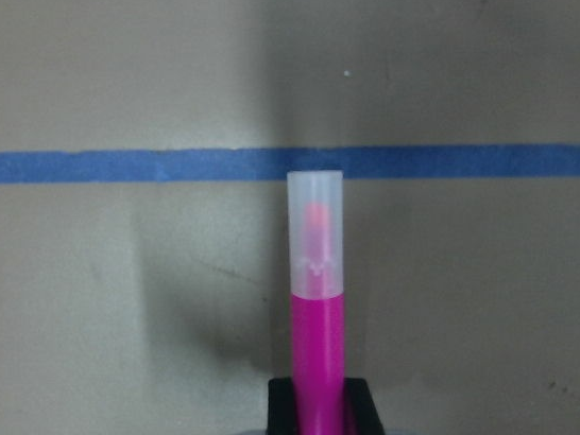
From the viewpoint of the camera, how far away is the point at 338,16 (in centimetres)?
15.5

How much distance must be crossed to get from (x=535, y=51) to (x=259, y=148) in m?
0.092

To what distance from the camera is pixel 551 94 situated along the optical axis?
0.158 m

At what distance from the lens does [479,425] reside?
0.561 ft

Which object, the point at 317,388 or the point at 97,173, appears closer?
the point at 317,388

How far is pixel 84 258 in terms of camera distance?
0.541ft

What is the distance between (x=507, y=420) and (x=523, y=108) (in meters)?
0.106

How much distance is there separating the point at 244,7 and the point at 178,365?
0.121 metres

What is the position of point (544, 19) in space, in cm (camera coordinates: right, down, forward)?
(7.9, -6.1, 15.5)

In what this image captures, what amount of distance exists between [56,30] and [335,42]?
0.088m

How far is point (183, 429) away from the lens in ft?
0.564

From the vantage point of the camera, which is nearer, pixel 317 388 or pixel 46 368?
pixel 317 388

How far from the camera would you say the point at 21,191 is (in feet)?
0.534

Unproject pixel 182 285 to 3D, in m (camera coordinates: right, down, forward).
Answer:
(-0.037, 0.023, 0.166)

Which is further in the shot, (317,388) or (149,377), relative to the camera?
(149,377)

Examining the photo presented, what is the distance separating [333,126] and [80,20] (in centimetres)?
8.7

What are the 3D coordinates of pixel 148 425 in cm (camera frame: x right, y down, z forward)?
(-5.1, 7.4, 17.2)

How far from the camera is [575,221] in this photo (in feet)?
0.532

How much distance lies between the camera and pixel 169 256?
16.4cm

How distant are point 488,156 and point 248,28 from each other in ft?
0.285

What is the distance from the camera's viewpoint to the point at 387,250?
6.44 inches
